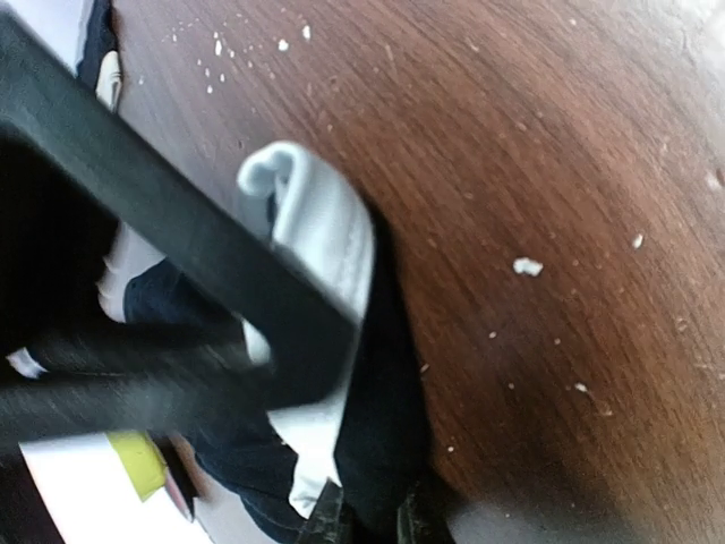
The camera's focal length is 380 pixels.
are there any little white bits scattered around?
yes, there are small white bits scattered about.
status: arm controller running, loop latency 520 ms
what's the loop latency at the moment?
520 ms
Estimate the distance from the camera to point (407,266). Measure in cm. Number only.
7.9
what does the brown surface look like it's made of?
it looks like wood or a wood-grain laminate.
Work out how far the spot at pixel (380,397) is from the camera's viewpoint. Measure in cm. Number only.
7.6
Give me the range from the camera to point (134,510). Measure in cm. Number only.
37.9
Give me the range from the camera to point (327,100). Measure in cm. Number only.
8.2
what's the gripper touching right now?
it seems to be touching a piece of dark cloth with a pale band.
